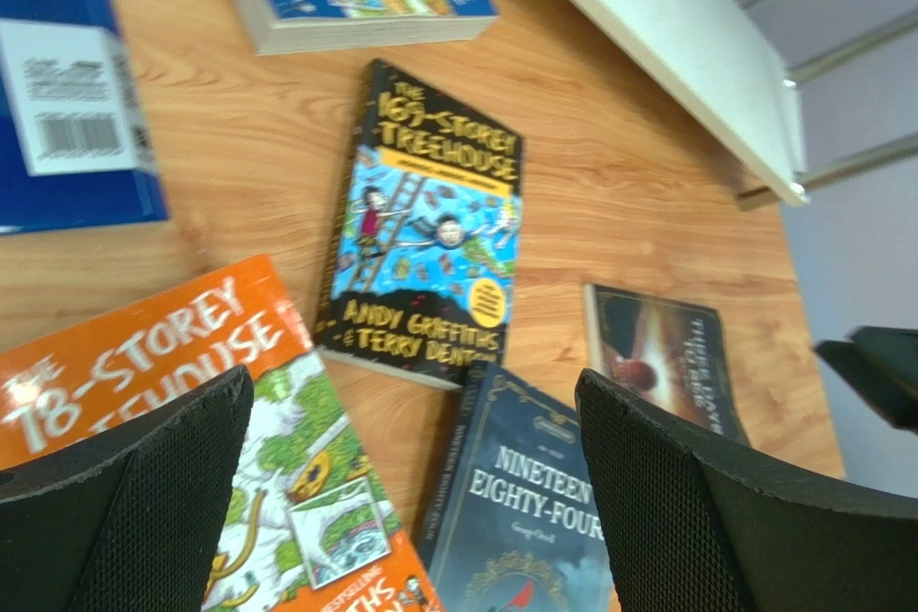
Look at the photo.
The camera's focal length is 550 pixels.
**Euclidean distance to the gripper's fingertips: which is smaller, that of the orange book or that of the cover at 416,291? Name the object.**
The orange book.

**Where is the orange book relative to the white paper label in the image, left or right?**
Right.

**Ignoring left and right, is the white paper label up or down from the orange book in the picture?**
Up.

